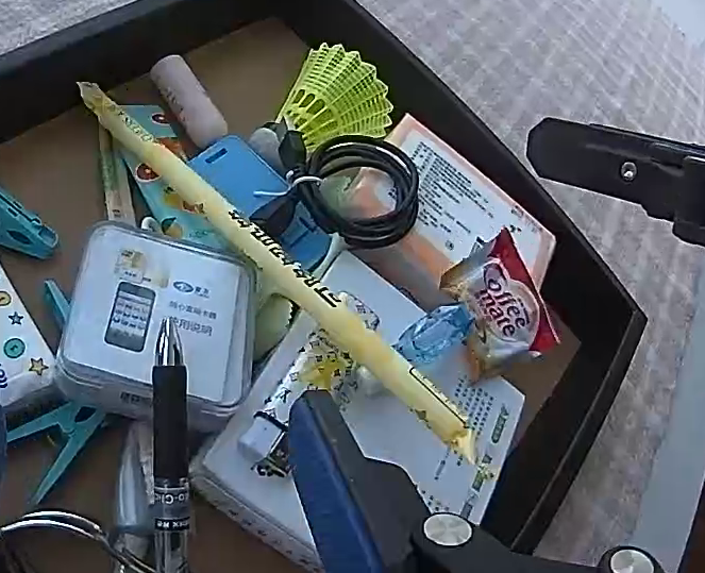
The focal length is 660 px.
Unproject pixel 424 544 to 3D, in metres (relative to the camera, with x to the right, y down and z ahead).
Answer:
(0.011, 0.034, 0.082)

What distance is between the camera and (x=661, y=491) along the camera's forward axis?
0.401 meters

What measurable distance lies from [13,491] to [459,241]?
228 mm

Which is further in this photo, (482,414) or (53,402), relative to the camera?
(482,414)

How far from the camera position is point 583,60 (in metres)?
0.610

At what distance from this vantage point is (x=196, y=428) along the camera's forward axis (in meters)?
0.229

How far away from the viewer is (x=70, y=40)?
26.2cm

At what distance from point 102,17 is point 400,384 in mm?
216

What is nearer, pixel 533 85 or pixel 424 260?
pixel 424 260

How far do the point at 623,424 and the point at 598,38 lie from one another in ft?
1.477

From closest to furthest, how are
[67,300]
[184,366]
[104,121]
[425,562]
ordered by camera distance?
[425,562]
[184,366]
[67,300]
[104,121]

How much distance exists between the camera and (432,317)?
0.278 meters

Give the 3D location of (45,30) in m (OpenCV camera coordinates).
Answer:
(-0.167, -0.145, 0.316)

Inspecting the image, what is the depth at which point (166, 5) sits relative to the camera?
0.300 meters

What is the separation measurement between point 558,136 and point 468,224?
135 millimetres

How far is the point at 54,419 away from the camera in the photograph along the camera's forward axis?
0.736 feet

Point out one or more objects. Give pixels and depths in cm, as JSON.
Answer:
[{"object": "coffee packet", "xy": [502, 305], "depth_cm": 31.0}, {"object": "pen", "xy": [169, 470], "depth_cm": 19.8}, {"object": "tin", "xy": [148, 318], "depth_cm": 22.4}]

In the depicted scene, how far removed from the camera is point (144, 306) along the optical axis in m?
0.225
